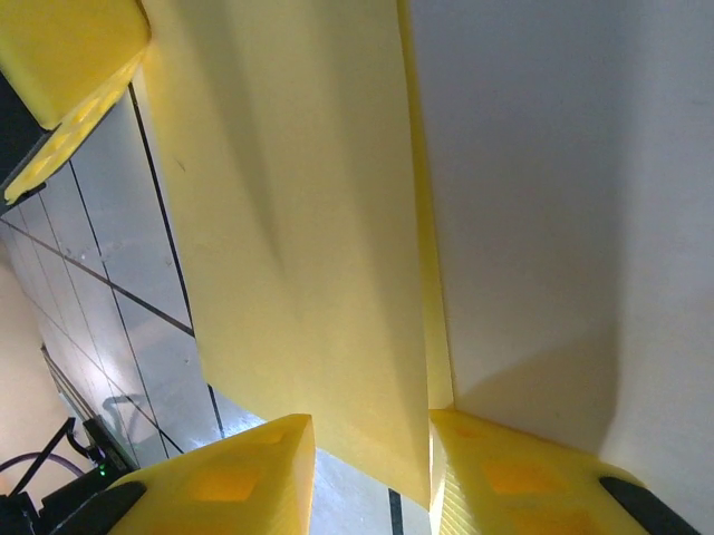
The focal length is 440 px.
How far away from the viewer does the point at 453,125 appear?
2.64 inches

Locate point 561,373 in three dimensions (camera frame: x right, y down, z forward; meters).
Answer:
(0.032, 0.016, 0.068)

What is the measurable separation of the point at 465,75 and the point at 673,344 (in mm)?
46

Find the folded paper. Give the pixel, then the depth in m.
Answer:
[302,246], 0.104 m

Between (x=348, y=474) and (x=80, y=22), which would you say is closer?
(x=80, y=22)

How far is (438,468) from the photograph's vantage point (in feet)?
0.25

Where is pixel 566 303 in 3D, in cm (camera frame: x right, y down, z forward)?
(3.1, 0.5, 6.4)

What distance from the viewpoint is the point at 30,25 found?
0.10 meters

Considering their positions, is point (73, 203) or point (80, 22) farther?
point (73, 203)

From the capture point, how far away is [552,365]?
0.07 metres

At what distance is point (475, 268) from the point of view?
7.3 cm

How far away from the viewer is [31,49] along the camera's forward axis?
0.10 metres

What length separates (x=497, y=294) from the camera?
0.07 metres

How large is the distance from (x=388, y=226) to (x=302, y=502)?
0.177 ft

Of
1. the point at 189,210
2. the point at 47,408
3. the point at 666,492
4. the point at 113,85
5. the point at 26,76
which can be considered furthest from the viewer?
the point at 47,408

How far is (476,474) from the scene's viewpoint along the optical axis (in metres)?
0.07

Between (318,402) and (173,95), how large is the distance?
0.314 feet

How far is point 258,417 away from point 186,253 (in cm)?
6.4
